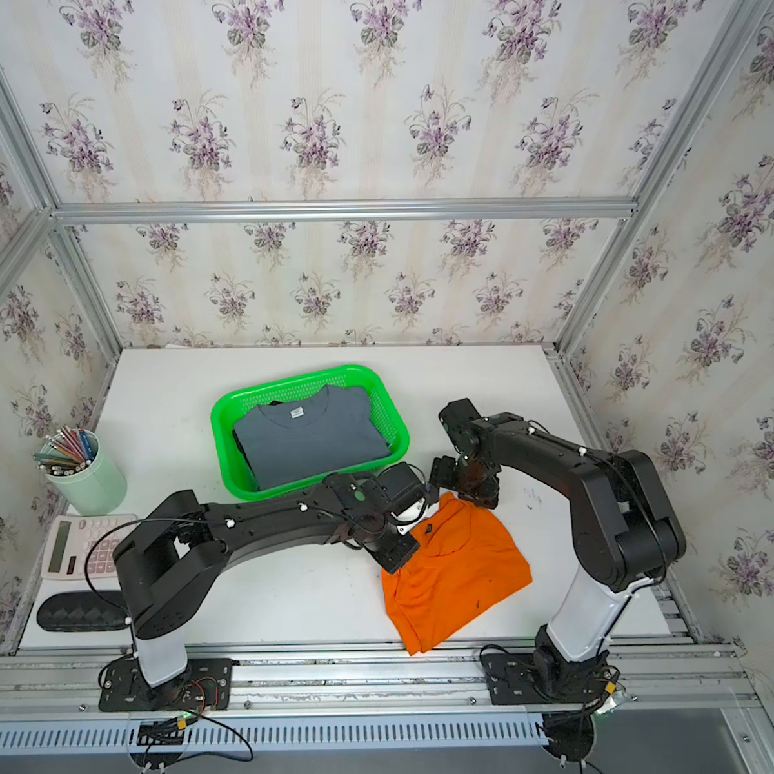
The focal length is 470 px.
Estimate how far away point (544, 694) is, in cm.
72.7
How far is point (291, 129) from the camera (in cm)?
87.8
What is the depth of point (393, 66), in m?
0.808
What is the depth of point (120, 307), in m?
1.186
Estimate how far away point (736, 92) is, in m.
0.768
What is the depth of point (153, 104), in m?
0.840
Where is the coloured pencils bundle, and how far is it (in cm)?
(71, 451), 88.3 cm
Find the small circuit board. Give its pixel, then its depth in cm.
(162, 733), 73.0 cm
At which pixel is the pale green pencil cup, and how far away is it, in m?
(75, 460), 0.892 m
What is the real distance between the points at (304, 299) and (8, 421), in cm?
67.7
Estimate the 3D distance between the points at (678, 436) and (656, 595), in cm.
29.8
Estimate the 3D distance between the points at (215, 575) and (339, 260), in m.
0.813
